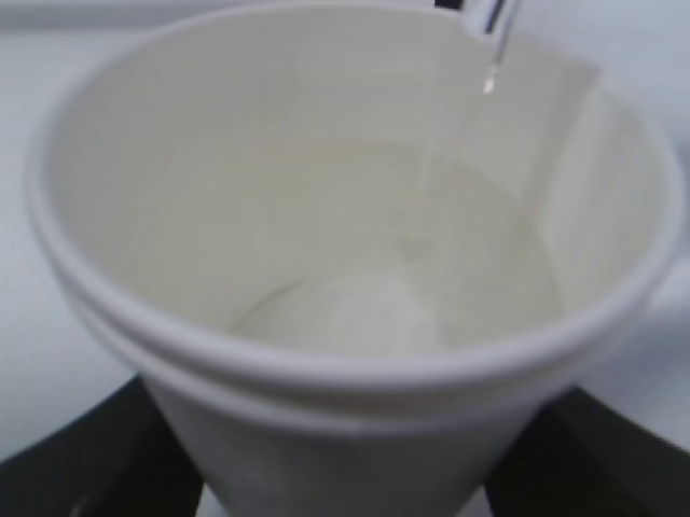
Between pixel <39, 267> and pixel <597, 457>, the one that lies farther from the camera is pixel <39, 267>.
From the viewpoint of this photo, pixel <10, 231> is 20.2cm away.
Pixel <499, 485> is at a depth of 9.7cm.
